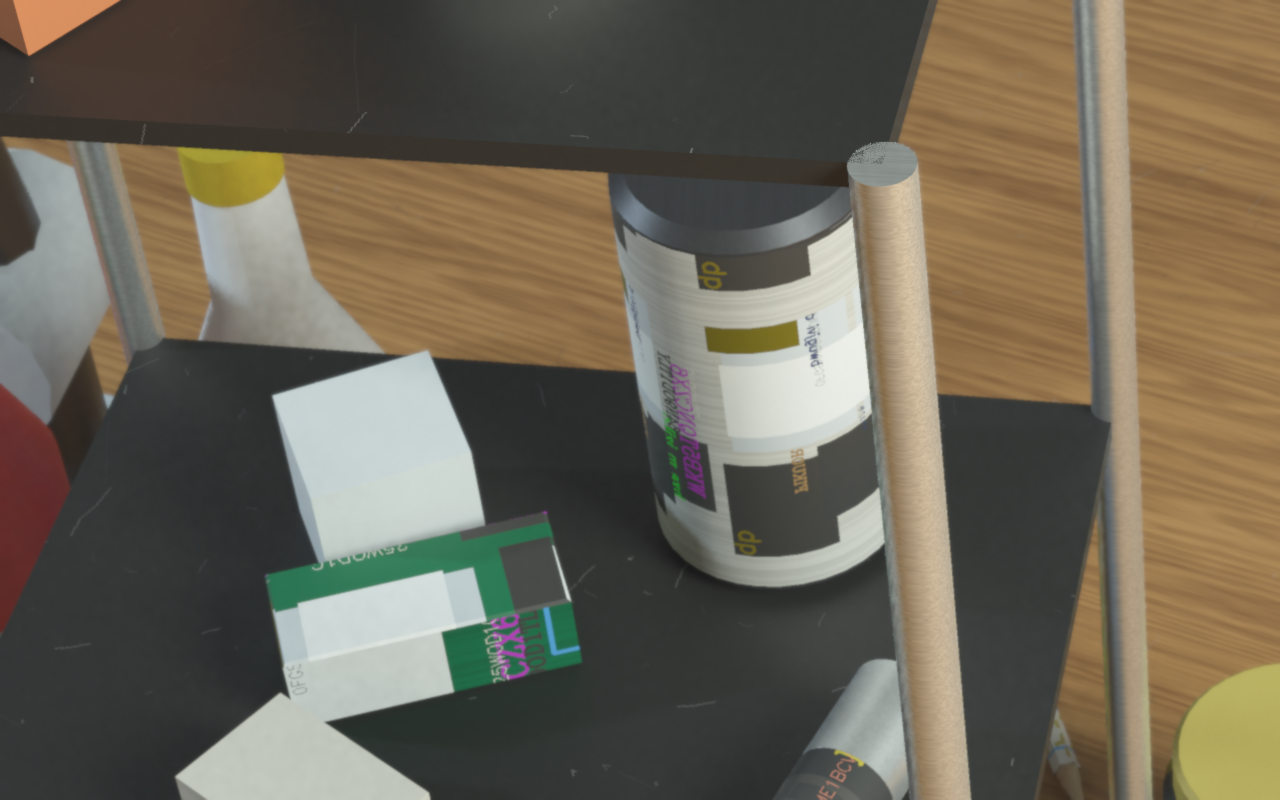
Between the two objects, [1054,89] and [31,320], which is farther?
[1054,89]

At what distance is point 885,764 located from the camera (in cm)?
93.2

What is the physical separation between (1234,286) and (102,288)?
1.432ft

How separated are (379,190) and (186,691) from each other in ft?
2.036

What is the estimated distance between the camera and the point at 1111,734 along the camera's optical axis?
1129 mm

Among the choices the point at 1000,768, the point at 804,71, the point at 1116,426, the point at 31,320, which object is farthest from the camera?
the point at 31,320

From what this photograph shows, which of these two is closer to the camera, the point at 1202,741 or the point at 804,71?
the point at 804,71

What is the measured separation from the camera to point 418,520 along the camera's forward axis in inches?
39.69

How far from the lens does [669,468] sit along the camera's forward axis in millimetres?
994

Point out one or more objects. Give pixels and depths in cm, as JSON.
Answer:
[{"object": "box", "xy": [424, 618], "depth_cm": 98.3}]

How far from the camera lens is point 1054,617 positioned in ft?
3.252

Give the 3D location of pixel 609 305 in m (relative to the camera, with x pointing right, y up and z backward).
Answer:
(-0.012, 0.037, -1.536)

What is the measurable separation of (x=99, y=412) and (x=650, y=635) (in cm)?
46.7

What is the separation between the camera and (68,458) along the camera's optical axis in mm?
1412

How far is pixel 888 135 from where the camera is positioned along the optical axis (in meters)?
0.699

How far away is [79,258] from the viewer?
4.518ft

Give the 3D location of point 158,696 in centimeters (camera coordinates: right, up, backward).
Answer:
(-12.5, -7.7, -100.7)

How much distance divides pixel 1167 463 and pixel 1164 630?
0.280 ft
